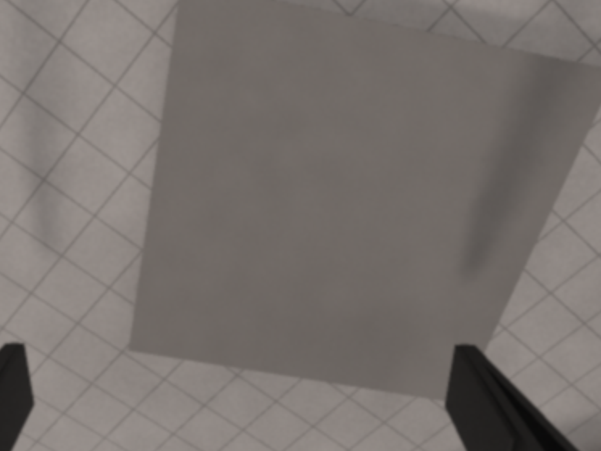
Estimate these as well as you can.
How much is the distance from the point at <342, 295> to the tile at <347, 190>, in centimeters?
2.2 centimeters
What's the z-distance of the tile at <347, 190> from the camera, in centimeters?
10.2 centimeters
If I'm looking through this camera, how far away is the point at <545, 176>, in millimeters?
104 millimeters
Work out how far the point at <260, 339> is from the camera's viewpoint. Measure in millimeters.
114 millimeters
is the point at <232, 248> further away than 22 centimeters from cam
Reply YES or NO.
NO
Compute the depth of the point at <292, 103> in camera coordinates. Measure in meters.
0.094 meters
